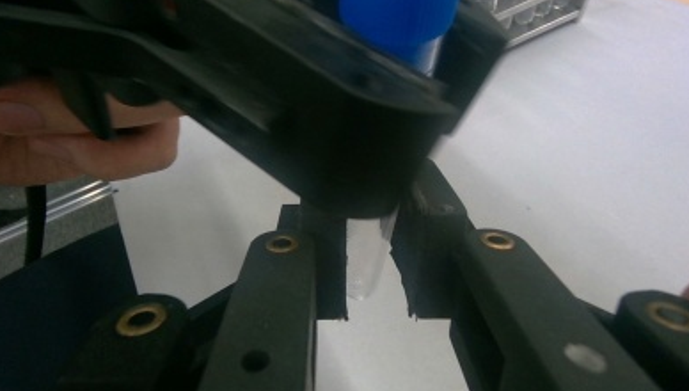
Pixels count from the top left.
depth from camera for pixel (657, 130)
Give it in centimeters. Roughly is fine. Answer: The depth is 25 centimeters.
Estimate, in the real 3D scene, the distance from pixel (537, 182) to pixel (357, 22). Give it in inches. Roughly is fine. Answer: roughly 8 inches
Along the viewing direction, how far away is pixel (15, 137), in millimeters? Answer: It's 120 millimeters away.
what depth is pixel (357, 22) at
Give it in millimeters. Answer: Roughly 70 millimeters.
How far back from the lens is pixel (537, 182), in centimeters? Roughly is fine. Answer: Looks like 23 centimeters.
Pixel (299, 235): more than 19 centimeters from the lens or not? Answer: no
